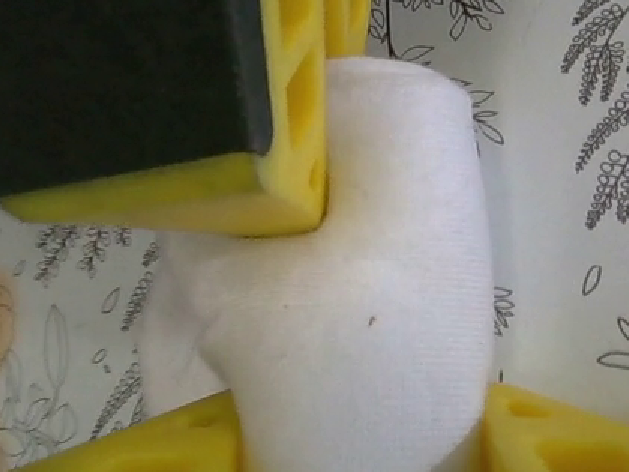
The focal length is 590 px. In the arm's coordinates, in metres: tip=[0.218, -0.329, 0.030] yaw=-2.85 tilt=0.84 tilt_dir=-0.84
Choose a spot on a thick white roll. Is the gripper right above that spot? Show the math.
Thick white roll: at (377, 289)
Where the gripper would land: (363, 413)
Gap right in the picture: about 0.010 m
Gap up in the picture: about 0.017 m
Picture right, in the arm's axes = (cos(yaw), sin(yaw)) = (cos(-2.85), sin(-2.85)) = (-0.958, -0.287)
Picture up, in the arm's axes = (-sin(yaw), cos(yaw)) = (0.287, -0.958)
Move = gap right * picture right + gap up * picture up = 0.010 * (-0.958, -0.287) + 0.017 * (0.287, -0.958) = (-0.005, -0.019) m
New position = tip + move = (0.218, -0.329) + (-0.005, -0.019) = (0.213, -0.348) m
Length of the move = sqrt((-0.005)^2 + (-0.019)^2) = 0.01965 m
Lined up (within 0.02 m)? 0.01965 < 0.02, so yes
